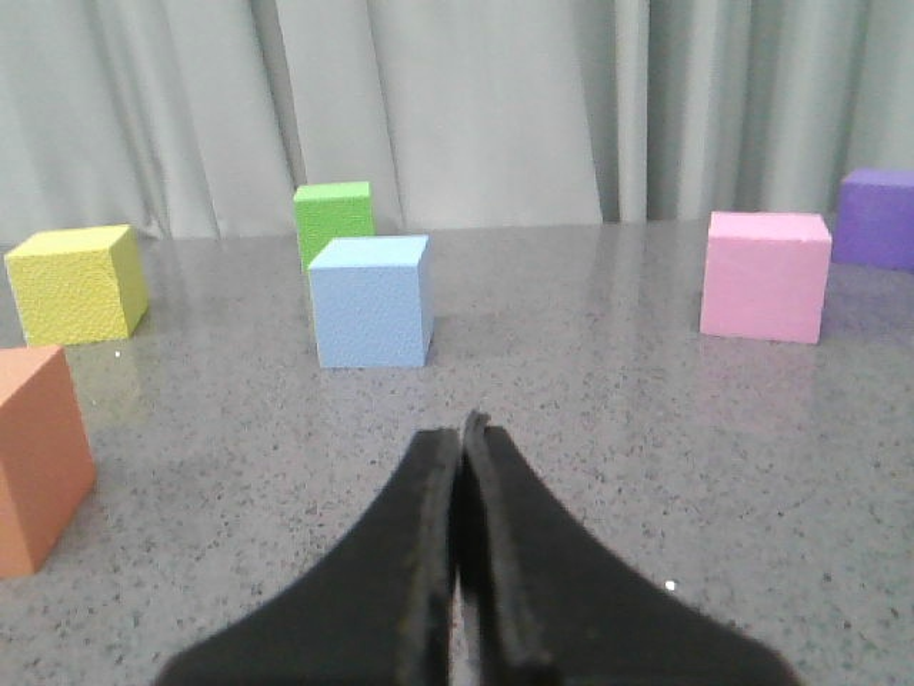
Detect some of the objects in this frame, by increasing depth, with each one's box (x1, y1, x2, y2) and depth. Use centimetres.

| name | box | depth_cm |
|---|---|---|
| orange block | [0, 346, 96, 579] | 26.4 |
| light blue block | [307, 236, 433, 367] | 38.0 |
| pink block | [700, 212, 831, 343] | 39.3 |
| yellow block | [4, 224, 149, 346] | 43.8 |
| purple block | [833, 169, 914, 270] | 51.3 |
| green block | [294, 182, 376, 272] | 55.5 |
| white curtain | [0, 0, 914, 243] | 68.2 |

